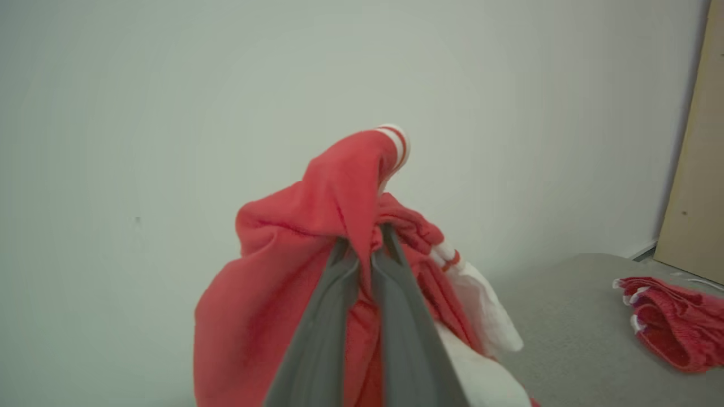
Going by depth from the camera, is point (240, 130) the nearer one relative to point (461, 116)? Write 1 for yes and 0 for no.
1
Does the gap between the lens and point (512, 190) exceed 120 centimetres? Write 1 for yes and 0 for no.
0
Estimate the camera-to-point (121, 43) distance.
About 28.7 centimetres
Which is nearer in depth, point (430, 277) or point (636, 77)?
Point (430, 277)
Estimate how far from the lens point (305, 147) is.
About 39.6 centimetres
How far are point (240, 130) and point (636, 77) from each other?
About 92.7 centimetres
